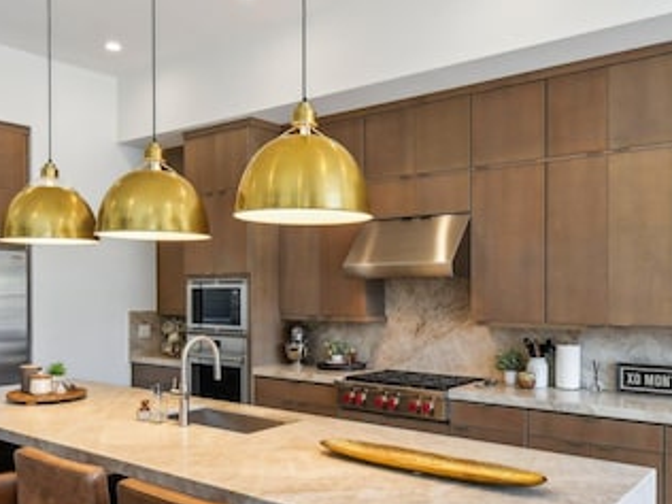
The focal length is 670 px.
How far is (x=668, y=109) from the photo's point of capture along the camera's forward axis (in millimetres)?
3660

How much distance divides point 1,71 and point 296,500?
476 cm

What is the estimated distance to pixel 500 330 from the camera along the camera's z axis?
178 inches

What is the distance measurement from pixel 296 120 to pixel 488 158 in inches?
88.5

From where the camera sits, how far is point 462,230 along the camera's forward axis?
14.3ft

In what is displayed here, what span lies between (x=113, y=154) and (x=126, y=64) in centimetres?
79

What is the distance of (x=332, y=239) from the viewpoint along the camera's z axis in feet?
16.5

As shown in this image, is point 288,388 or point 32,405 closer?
point 32,405

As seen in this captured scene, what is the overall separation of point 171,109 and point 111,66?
2.33ft

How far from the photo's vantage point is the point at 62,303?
220 inches

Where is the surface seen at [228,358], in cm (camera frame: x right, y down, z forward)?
(-84, 84, 520)

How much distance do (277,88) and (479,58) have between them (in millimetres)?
1572

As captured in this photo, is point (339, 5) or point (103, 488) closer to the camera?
point (103, 488)

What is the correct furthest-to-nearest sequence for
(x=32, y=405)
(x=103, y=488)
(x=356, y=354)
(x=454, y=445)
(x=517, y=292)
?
(x=356, y=354) > (x=517, y=292) > (x=32, y=405) > (x=454, y=445) > (x=103, y=488)

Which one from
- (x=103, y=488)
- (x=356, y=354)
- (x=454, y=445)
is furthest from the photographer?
(x=356, y=354)

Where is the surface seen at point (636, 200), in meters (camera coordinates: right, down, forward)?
(1.66, -0.27, 3.74)

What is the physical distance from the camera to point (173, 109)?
18.3 ft

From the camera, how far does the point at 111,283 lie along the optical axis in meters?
5.96

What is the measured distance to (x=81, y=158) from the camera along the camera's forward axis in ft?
18.9

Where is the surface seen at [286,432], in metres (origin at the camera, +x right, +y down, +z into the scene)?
(-0.21, 0.75, 2.71)

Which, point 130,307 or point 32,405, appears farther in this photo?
point 130,307

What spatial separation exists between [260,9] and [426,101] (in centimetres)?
126

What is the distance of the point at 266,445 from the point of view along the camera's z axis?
98.2 inches
